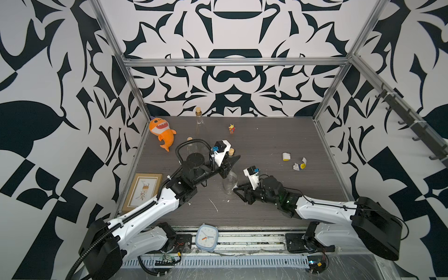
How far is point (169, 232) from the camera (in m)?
0.659
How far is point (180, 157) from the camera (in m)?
0.526
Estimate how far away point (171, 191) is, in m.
0.542
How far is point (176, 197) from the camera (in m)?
0.531
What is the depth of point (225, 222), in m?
0.814
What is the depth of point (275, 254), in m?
0.734
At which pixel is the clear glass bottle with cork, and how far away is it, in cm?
(199, 133), 90.6 cm
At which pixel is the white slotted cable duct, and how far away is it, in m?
(257, 261), 0.721 m
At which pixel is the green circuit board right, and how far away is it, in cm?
(317, 264), 72.0 cm
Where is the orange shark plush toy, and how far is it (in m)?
(165, 134), 1.063 m
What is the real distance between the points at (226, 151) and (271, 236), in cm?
48.0
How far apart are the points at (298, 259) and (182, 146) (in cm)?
67.5
